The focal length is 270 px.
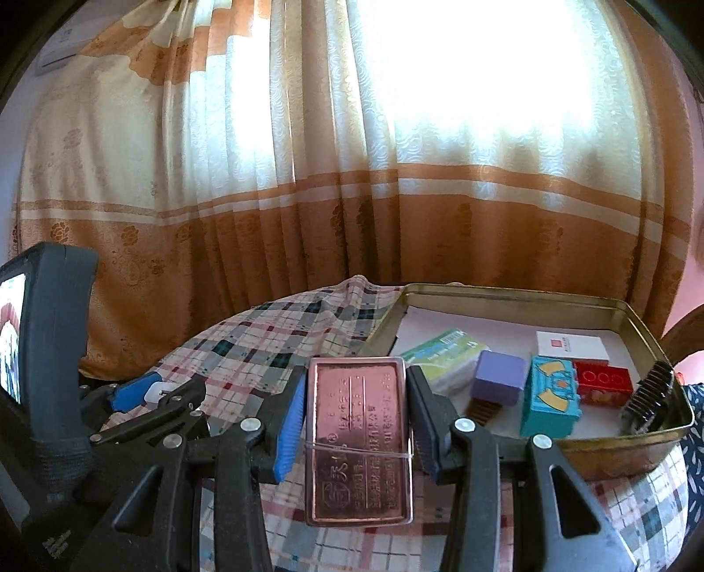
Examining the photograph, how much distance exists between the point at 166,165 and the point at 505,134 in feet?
4.085

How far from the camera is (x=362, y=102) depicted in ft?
1.586

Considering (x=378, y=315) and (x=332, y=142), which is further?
(x=332, y=142)

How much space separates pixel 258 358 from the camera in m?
0.291

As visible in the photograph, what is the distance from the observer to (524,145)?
393 mm

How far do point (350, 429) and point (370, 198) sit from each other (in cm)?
60.3

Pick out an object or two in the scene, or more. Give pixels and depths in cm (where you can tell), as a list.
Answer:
- teal box (550, 396): 14.6 cm
- red brick (603, 381)
- flat copper-coloured metal case (359, 445): 9.5 cm
- purple block (500, 379): 16.8 cm
- green packet (445, 354): 21.8 cm
- white box (572, 346): 18.9 cm

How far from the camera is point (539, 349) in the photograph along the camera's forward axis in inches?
7.93

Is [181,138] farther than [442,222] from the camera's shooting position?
Yes

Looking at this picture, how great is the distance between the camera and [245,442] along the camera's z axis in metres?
0.068

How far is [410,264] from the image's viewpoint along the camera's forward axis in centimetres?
58.9

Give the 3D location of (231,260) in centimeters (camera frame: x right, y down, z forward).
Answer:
(-50.2, -17.3, 101.4)

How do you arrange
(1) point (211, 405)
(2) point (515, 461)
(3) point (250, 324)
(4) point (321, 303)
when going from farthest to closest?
(4) point (321, 303) > (3) point (250, 324) > (1) point (211, 405) > (2) point (515, 461)

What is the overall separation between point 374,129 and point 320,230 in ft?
0.933

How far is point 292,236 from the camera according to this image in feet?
2.466

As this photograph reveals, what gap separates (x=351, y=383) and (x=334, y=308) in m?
0.266

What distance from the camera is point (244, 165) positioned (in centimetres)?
76.6

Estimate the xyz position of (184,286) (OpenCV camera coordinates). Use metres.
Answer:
(-0.765, -0.076, 1.042)
